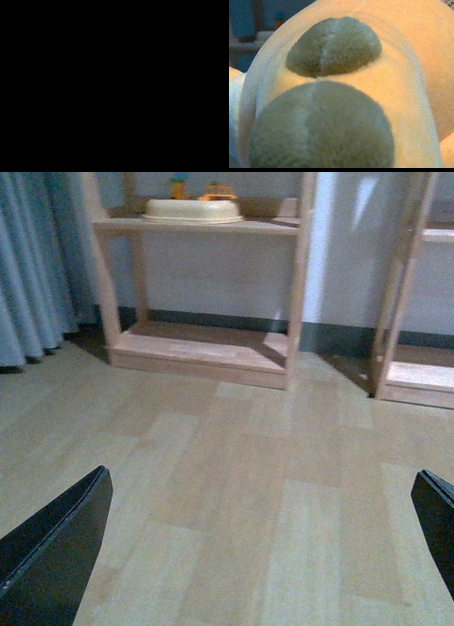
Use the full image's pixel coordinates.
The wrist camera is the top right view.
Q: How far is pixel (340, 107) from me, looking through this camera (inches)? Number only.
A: 3.2
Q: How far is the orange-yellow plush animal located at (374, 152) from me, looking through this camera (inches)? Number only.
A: 3.0
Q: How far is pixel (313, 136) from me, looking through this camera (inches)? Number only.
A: 3.0
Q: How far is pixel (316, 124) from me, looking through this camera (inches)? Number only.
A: 3.1
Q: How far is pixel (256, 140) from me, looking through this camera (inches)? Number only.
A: 3.2
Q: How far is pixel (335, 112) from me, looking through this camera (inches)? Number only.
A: 3.1
